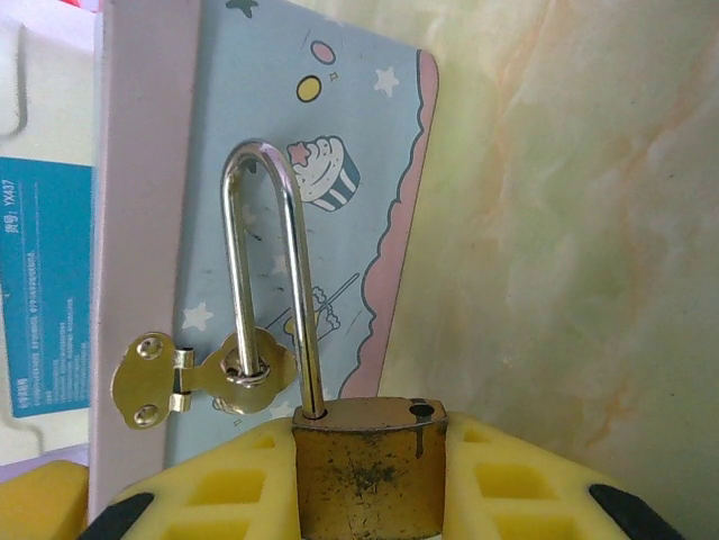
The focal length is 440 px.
Query: Are the camera and the surface at (416, 33) separated by more than 5.5 cm? Return a boolean.
Result: True
Query: Of the brass padlock at pixel (365, 473) and the pale blue cartoon tin at pixel (303, 169), which sits deeper in the scene?
Result: The pale blue cartoon tin
Query: is the surface at (139, 29) further away than 10 cm from cam
Return a boolean.
Result: False
Query: Would you say the surface at (181, 365) lies more than 6.4 cm from where the camera is? Return a boolean.
Result: True
Query: Give me the direct distance from the pale blue cartoon tin at pixel (303, 169) to the brass padlock at pixel (365, 473).
Result: 6.7 cm
Query: Identify whichever of the surface at (212, 235) and the surface at (54, 411) lies farther from the camera.
Result: The surface at (54, 411)
Query: Need depth of the surface at (529, 323) from the camera.
Result: 8.8 cm
Query: What's the spatial distance between the surface at (529, 323) and the surface at (416, 33)?
Result: 8.5 cm
